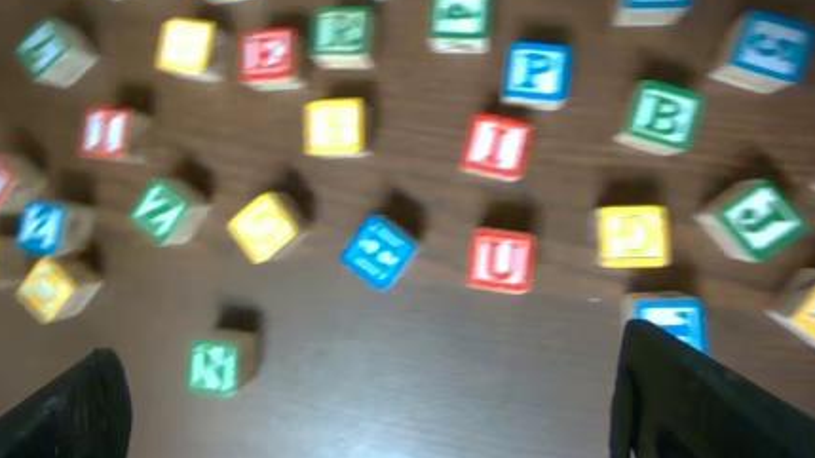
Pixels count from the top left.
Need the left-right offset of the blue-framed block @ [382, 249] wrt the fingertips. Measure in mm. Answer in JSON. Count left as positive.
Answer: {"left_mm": -15}
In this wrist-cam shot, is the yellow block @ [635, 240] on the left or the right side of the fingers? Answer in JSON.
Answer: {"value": "right"}
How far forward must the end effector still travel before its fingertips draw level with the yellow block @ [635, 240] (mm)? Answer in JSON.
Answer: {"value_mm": 193}
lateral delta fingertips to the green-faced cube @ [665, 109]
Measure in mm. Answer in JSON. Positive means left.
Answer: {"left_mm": -156}
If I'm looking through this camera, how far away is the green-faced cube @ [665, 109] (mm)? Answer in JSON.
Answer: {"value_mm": 309}
